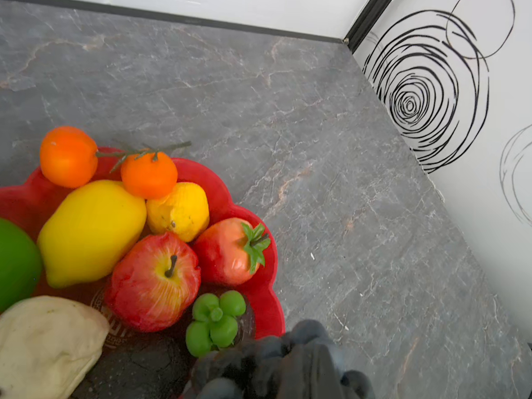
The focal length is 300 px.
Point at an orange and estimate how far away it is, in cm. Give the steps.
Location: (150, 175)
Edges: (147, 153), (151, 198)
Span in the image = sqrt((151 - 147)**2 + (198 - 153)**2) = 45 px
Physical span ~ 3.6 cm
Depth = focal length * physical span / span in the image = 300 * 3.6 / 45 = 24.0 cm
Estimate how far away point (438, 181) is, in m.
0.665
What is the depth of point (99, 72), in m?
0.358
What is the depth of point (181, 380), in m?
0.227
